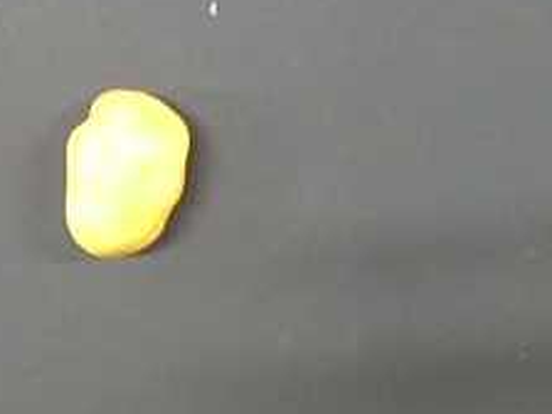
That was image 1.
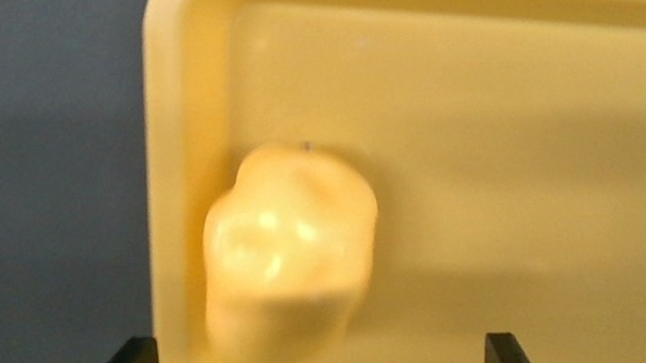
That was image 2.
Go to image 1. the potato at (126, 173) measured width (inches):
2.6
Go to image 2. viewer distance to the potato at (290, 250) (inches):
7.9
